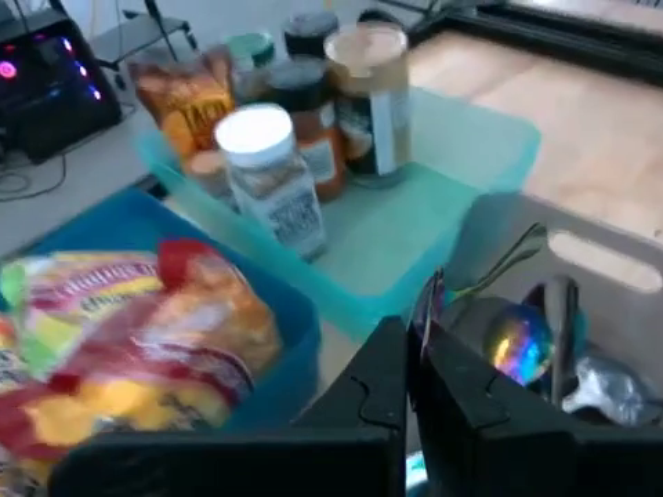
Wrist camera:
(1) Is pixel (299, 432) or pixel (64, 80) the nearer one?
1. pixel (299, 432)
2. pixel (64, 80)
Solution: 1
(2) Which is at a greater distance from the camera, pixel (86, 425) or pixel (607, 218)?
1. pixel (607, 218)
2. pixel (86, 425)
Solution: 1
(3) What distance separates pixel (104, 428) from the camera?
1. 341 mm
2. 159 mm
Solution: 2
